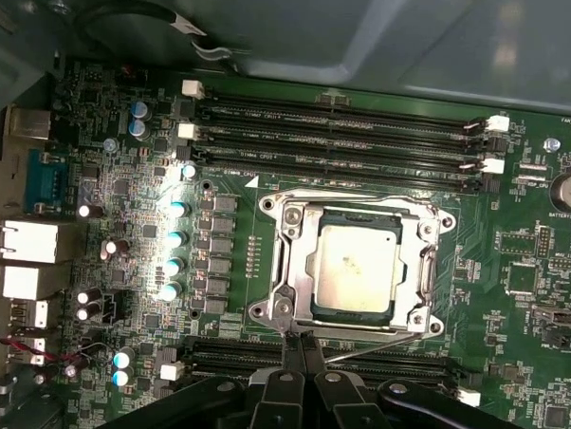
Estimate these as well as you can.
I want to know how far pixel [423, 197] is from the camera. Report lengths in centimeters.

approx. 19.9 cm

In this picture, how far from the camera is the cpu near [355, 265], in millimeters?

approx. 190 mm

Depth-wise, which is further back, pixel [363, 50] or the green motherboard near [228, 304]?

the green motherboard near [228, 304]

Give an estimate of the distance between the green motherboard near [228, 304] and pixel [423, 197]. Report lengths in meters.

approx. 0.117 m

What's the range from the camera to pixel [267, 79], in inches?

approx. 7.8 in

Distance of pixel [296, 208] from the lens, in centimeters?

approx. 19.2 cm

